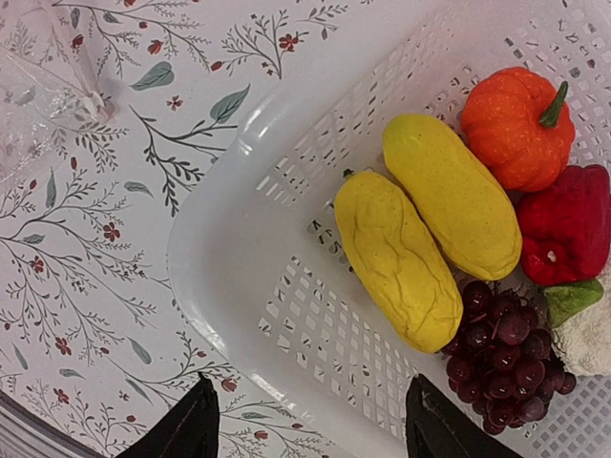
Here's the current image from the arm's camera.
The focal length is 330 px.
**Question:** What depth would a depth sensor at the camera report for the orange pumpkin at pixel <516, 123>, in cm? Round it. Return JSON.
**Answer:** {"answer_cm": 15}

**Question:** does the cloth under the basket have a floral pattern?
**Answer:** yes, it does

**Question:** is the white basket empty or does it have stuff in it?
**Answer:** it has some fruit and vegetables in it, with some empty space left.

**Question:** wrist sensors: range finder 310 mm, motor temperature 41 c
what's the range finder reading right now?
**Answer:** the range finder reads 310 mm.

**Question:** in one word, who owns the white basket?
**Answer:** unknown

